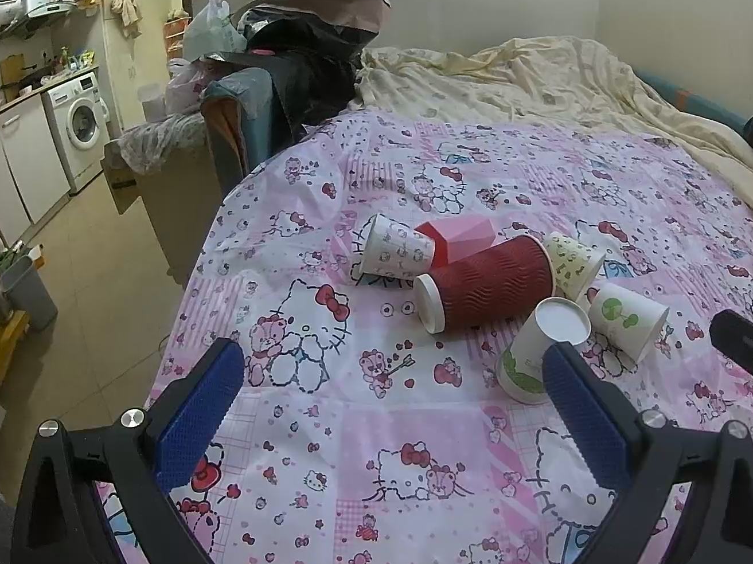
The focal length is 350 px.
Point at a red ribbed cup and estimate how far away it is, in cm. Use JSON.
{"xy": [503, 281], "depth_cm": 32.1}
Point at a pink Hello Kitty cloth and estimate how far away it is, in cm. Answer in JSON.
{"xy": [369, 454], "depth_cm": 23.8}
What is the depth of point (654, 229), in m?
0.485
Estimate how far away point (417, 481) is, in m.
0.220
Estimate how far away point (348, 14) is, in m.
1.022
